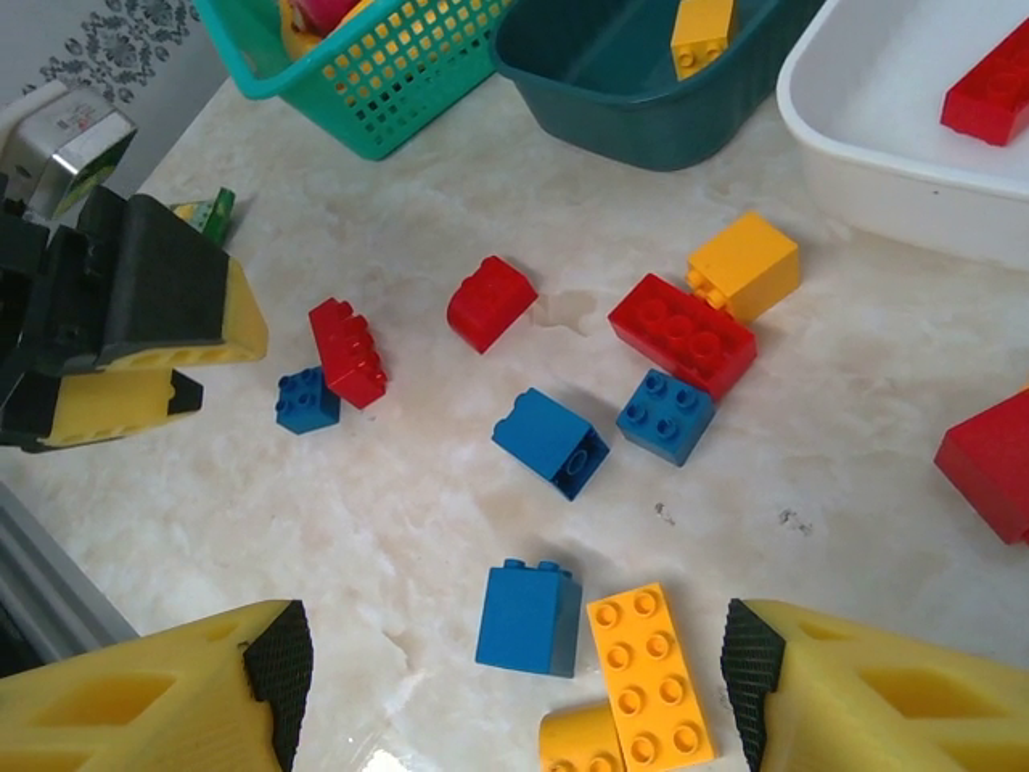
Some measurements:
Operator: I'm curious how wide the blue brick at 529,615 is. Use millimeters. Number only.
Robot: 42
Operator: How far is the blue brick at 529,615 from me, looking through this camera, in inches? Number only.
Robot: 9.9
